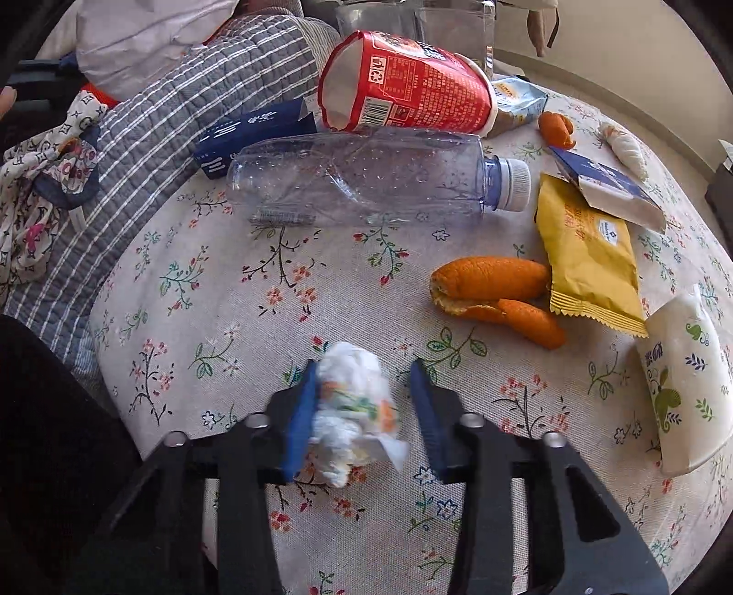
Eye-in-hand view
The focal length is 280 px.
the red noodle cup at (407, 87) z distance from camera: 0.125 metres
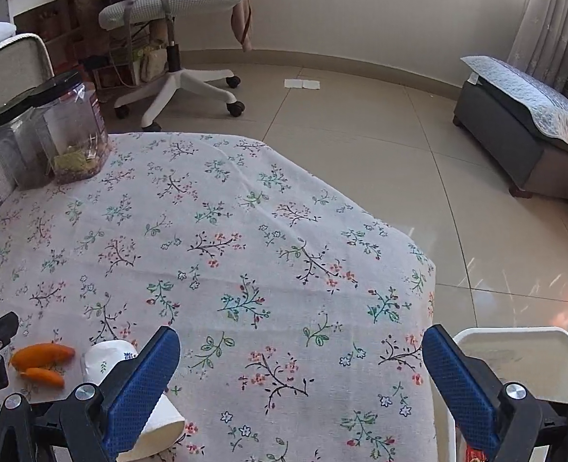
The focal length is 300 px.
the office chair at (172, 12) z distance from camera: 0.657 metres
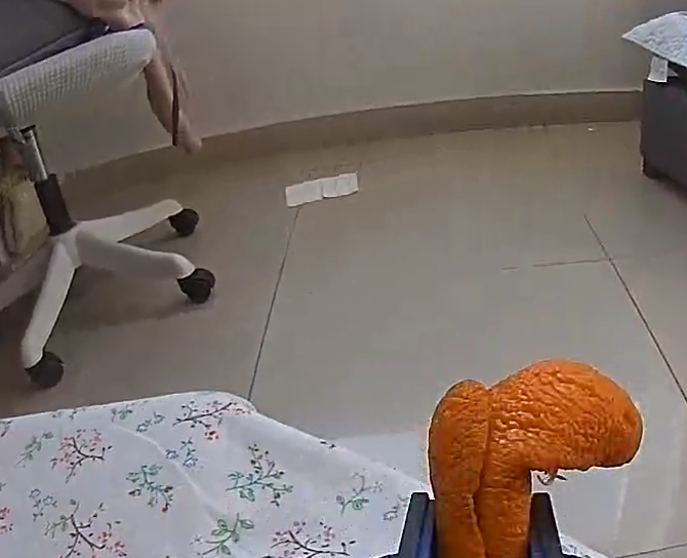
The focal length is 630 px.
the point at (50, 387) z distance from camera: 1.026 metres
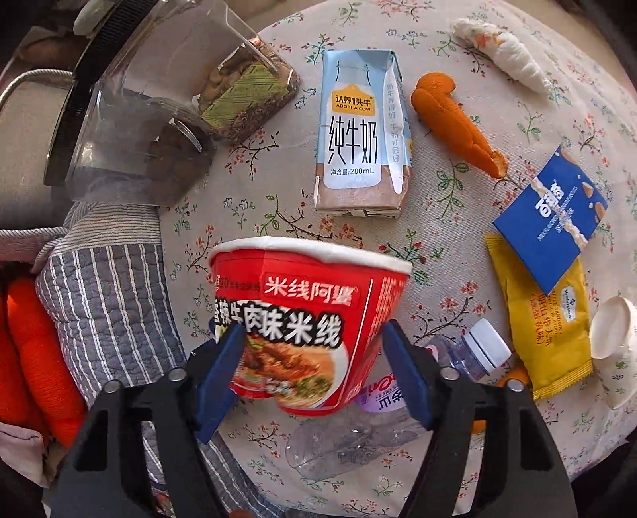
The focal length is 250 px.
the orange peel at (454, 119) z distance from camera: 0.108 metres
